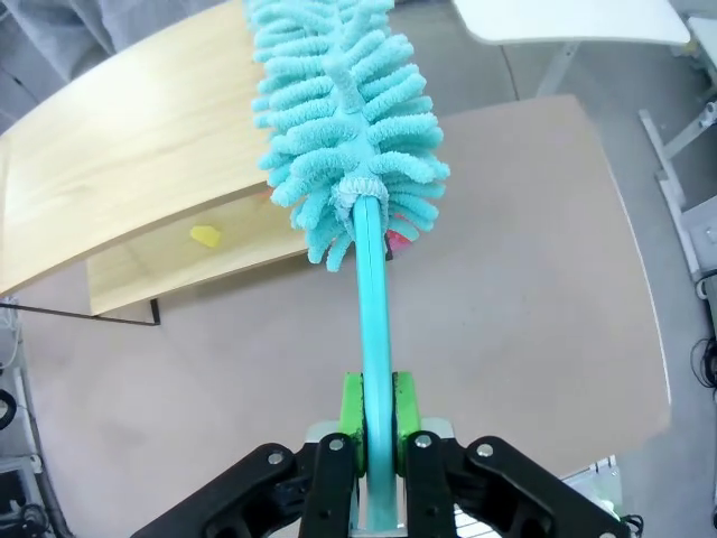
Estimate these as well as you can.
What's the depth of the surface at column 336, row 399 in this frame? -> 570 mm.
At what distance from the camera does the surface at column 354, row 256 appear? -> 595 mm.
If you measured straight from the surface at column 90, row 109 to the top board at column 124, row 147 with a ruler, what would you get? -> 80 mm.
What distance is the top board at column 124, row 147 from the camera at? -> 281 mm.
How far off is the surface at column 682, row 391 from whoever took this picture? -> 1228 mm.
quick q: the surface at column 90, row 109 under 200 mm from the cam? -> No.
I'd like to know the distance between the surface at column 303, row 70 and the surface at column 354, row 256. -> 456 mm.
